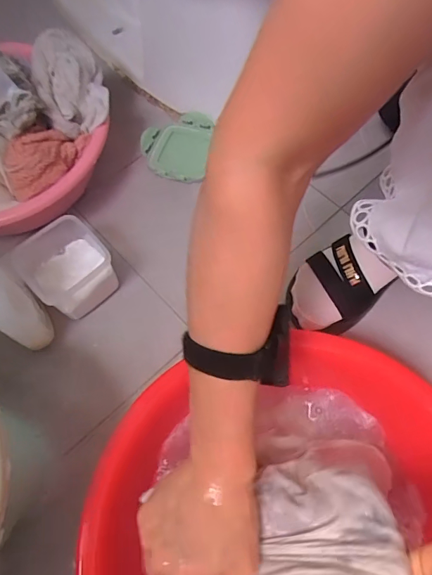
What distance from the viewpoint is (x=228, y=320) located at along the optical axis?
281 millimetres

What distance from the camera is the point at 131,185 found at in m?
0.665

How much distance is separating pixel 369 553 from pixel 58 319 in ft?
1.488

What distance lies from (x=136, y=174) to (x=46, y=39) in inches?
8.55

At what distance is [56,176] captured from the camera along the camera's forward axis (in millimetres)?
554

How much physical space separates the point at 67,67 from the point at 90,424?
481mm

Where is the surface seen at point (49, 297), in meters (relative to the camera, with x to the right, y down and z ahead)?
(-0.217, 0.013, 0.542)

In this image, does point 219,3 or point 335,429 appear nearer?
point 335,429

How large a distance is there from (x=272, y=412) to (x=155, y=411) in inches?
5.36

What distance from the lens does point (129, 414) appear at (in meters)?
0.420

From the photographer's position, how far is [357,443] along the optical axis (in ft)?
1.490

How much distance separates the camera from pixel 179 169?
26.27 inches

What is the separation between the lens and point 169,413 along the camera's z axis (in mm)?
449

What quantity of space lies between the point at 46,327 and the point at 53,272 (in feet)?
0.263

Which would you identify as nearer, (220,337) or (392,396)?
(220,337)

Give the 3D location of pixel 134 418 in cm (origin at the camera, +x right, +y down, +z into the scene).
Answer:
(-8.3, 13.3, 42.2)

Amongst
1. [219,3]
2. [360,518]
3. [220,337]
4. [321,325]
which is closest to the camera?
[220,337]

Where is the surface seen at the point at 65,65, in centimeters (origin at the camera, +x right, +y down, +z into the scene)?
(-20.6, -30.4, 56.7)

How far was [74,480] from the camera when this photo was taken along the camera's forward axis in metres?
0.482

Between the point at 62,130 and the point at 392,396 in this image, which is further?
the point at 62,130

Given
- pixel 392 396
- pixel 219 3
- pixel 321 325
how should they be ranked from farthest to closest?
pixel 219 3 > pixel 321 325 > pixel 392 396

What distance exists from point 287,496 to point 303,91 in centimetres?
31.7

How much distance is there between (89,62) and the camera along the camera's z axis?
1.924ft
